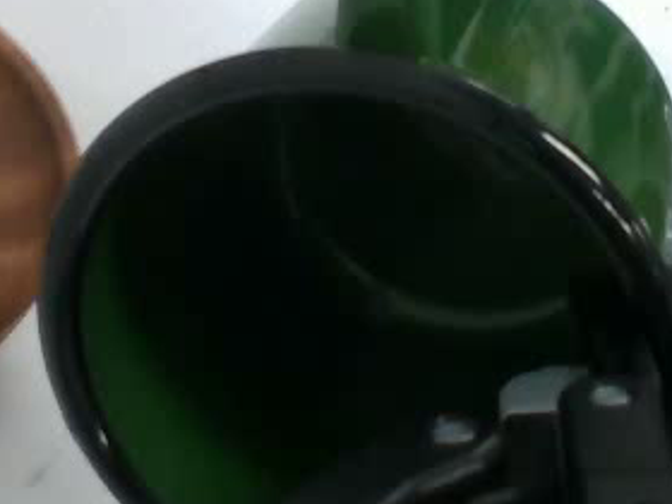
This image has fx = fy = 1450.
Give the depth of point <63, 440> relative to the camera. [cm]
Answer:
36.2 cm
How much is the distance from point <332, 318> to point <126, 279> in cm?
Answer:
4.2 cm
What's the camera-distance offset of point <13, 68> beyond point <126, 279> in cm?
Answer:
18.5 cm
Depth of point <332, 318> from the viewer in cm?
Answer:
24.2 cm
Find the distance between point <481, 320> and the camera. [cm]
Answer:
24.2 cm
